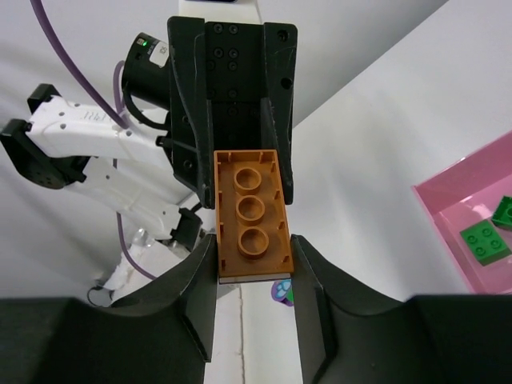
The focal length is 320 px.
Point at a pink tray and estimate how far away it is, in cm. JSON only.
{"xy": [459, 198], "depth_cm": 39.4}
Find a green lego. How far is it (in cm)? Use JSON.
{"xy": [482, 239], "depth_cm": 34.3}
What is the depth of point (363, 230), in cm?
48.6
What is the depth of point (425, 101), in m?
0.52
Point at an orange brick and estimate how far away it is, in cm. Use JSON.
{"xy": [253, 235], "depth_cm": 13.9}
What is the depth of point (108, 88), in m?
0.78
